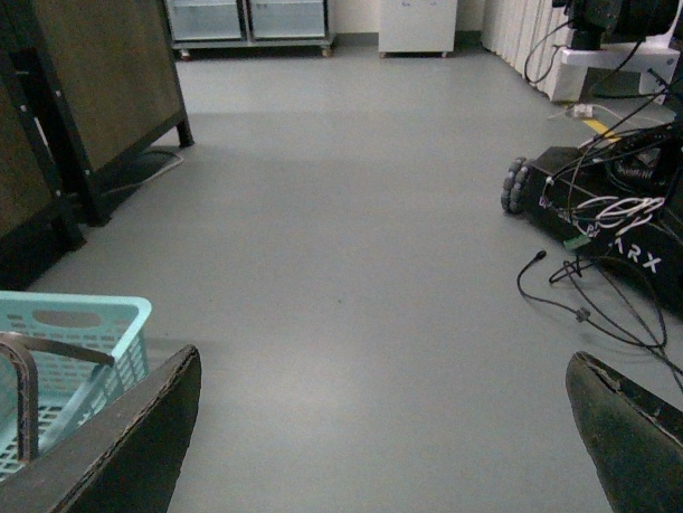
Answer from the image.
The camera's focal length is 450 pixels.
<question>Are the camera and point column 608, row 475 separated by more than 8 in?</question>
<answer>no</answer>
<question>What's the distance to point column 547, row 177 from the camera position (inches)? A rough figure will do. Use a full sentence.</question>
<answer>Measured from the camera, point column 547, row 177 is 42 in away.</answer>
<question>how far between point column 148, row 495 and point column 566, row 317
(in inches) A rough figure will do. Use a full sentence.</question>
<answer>The 3D distance between point column 148, row 495 and point column 566, row 317 comes to 37 in.</answer>
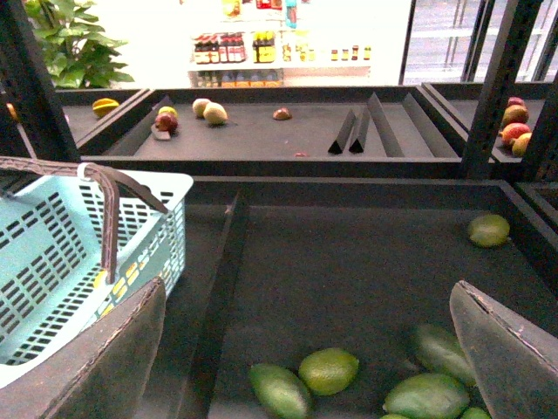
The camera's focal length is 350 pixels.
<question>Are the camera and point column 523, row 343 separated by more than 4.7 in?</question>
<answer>no</answer>
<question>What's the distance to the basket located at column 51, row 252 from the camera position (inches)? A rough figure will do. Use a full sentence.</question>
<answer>Measured from the camera, the basket located at column 51, row 252 is 25 in away.</answer>
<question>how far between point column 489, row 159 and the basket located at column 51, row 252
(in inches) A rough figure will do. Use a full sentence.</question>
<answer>The 3D distance between point column 489, row 159 and the basket located at column 51, row 252 comes to 38 in.</answer>
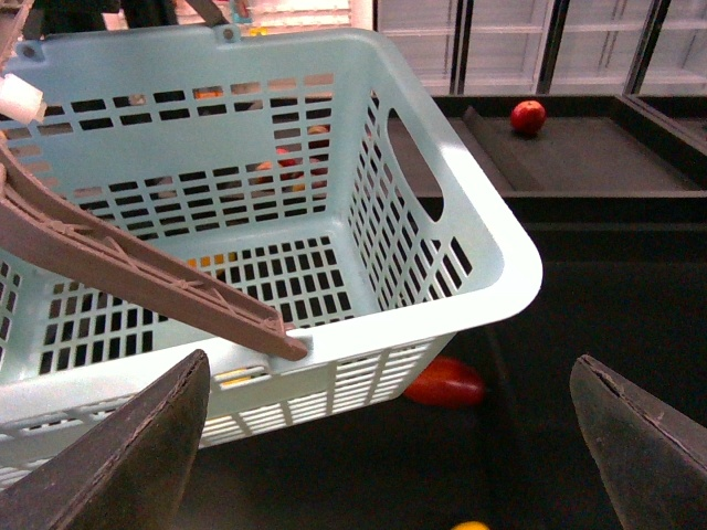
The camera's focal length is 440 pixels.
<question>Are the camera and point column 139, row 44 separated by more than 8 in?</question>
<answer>yes</answer>
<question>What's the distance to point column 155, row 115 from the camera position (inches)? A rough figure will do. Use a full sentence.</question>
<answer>Measured from the camera, point column 155, row 115 is 14 in away.</answer>
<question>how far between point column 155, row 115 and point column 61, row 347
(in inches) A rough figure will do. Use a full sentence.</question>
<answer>The 3D distance between point column 155, row 115 and point column 61, row 347 comes to 8 in.</answer>
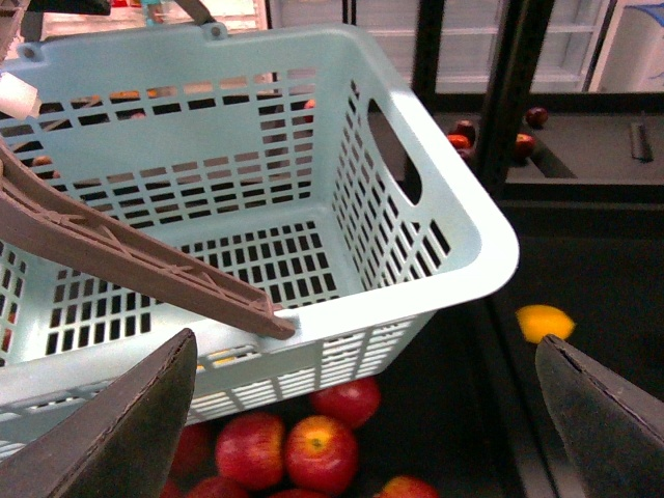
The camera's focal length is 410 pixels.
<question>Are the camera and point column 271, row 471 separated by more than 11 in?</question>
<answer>yes</answer>
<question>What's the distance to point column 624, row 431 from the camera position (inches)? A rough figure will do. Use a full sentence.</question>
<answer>Measured from the camera, point column 624, row 431 is 3 in away.</answer>
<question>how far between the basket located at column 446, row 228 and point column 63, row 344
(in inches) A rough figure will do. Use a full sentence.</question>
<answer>The 3D distance between the basket located at column 446, row 228 and point column 63, row 344 comes to 14 in.</answer>
